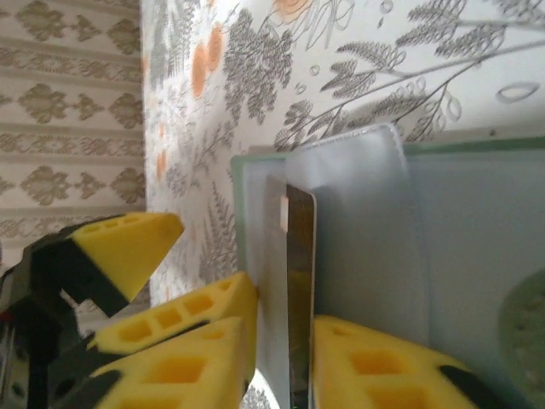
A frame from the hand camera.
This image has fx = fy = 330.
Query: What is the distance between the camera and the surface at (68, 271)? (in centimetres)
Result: roughly 19.2 cm
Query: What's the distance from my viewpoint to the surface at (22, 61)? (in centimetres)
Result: roughly 55.1 cm
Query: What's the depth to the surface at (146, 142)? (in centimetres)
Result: roughly 55.7 cm
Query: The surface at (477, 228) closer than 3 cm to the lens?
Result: no
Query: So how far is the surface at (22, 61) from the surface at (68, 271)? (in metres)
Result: roughly 0.546 m
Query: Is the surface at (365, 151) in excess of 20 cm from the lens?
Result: no
